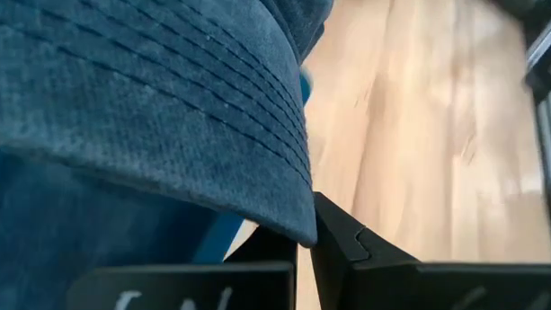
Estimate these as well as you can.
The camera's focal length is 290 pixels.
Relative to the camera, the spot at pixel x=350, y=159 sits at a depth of 32 cm.
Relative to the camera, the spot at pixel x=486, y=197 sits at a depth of 39 cm.
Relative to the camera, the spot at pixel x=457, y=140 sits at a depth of 41 cm.
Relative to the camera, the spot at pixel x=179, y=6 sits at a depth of 7 cm.
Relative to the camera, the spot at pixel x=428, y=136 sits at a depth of 39 cm.
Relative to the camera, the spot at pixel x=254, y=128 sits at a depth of 7 cm.
